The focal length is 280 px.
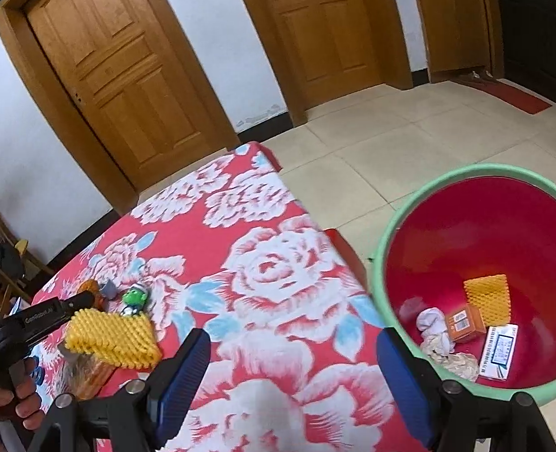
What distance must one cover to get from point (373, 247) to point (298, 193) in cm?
46.3

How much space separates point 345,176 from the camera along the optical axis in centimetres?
119.8

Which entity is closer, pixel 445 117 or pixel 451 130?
pixel 451 130

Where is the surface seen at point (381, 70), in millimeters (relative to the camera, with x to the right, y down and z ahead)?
(781, -1252, 1803)

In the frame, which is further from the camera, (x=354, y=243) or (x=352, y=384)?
(x=354, y=243)

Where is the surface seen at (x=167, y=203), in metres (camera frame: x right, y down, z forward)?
(-0.164, -0.037, 0.384)

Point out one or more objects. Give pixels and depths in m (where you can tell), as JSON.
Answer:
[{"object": "yellow foam net", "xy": [116, 336]}, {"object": "red basin", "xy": [380, 262], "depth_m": 0.228}]

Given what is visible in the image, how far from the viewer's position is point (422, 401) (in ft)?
0.197

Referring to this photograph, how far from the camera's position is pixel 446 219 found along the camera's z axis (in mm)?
281

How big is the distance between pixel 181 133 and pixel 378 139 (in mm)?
1280

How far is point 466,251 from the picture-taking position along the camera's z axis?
1.023ft

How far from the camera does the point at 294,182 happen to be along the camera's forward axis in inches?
51.03

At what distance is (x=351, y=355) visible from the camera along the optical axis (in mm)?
147

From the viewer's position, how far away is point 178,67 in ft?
4.741

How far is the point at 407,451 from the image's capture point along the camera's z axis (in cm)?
9.4

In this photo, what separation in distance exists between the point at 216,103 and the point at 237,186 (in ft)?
4.582

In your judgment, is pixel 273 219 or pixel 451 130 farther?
pixel 451 130

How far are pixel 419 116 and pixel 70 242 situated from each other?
2.598 metres
